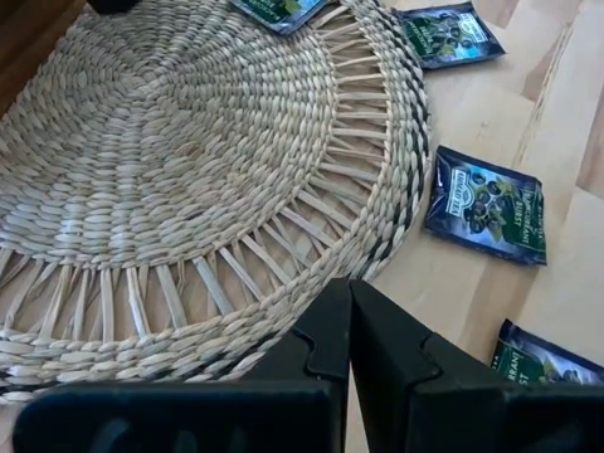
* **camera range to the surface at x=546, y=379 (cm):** 21.0
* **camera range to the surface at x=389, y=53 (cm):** 29.2
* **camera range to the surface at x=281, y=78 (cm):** 27.7
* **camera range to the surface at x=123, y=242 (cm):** 22.3
